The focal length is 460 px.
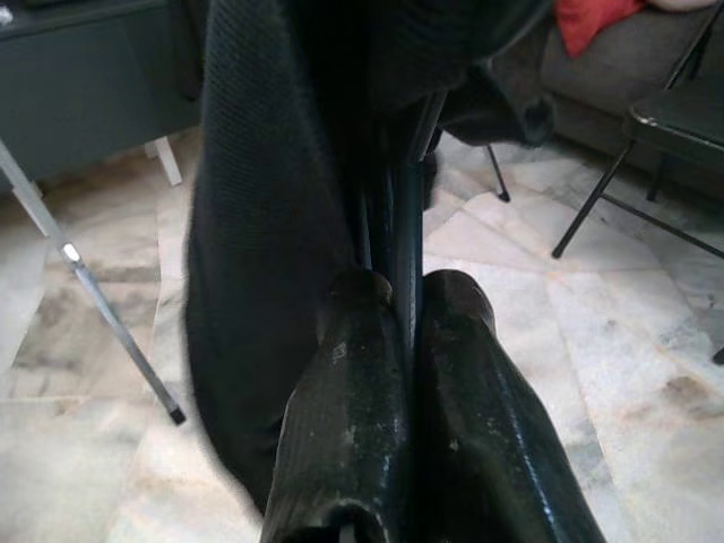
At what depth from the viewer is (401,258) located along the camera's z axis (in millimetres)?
88

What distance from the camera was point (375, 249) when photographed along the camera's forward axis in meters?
0.102

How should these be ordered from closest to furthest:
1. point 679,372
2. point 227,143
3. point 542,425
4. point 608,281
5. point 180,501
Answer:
point 542,425 → point 227,143 → point 180,501 → point 679,372 → point 608,281

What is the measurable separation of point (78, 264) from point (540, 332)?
36.60 inches

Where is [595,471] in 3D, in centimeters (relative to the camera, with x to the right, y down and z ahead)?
(41.2, 35.8, 82.3)

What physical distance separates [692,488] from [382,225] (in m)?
0.978

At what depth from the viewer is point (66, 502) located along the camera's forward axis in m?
0.817

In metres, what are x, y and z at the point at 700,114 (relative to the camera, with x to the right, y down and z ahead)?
(0.649, -0.305, 0.888)

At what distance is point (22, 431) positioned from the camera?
915mm

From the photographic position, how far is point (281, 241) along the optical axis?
105mm

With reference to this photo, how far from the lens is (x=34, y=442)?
0.896 meters

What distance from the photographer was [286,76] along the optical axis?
78 millimetres

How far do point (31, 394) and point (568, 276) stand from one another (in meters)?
1.259

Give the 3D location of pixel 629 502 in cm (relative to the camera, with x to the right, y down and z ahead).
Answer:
(45.0, 39.5, 78.4)

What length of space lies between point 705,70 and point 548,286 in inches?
24.84

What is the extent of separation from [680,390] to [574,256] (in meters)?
0.407

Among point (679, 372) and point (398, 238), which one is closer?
point (398, 238)

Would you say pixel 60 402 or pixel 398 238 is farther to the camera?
pixel 60 402

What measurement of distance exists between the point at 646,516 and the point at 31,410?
118.3cm

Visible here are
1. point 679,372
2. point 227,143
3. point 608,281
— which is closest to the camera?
point 227,143

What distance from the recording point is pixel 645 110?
3.003ft

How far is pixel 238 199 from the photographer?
0.319 feet
